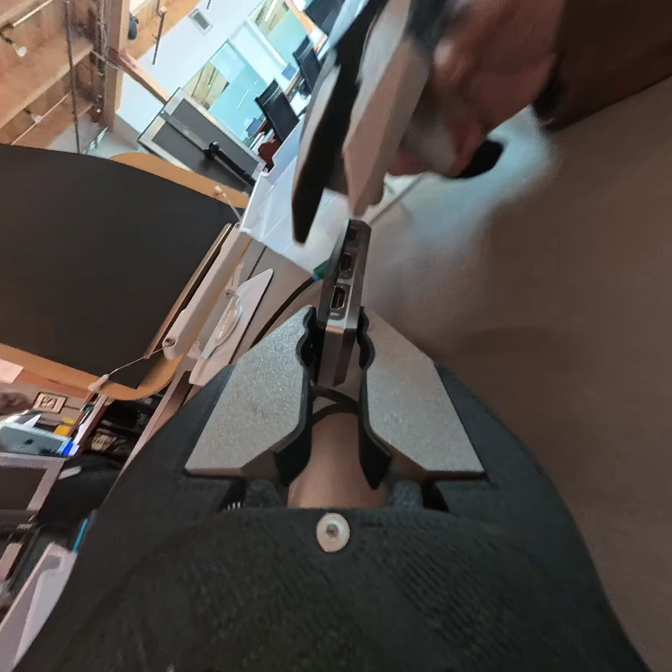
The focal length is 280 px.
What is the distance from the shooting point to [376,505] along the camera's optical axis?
154 mm

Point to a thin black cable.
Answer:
(342, 404)

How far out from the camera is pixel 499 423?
74 millimetres

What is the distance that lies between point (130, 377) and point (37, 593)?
193mm

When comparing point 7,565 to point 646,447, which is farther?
point 7,565

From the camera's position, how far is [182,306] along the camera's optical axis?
35.7 cm

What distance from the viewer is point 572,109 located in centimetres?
17.6

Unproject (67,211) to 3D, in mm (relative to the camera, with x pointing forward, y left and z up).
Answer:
(385, 367, 170)

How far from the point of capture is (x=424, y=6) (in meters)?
0.10

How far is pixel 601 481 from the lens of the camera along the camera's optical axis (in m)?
0.10

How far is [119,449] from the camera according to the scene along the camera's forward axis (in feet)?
8.76

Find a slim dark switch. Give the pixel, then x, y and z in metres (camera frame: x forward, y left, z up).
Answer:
(343, 291), at (0.125, -0.003, 0.020)

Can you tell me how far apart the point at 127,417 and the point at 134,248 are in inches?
109.34

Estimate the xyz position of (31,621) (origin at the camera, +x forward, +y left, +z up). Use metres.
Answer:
(0.148, 0.159, -0.150)

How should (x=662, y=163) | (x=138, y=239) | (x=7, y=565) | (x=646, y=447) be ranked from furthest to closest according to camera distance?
1. (x=7, y=565)
2. (x=138, y=239)
3. (x=662, y=163)
4. (x=646, y=447)

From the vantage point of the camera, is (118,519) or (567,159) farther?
(567,159)

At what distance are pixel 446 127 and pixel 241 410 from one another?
0.16 meters

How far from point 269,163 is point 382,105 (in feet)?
10.09

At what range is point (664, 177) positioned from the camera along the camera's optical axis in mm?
132
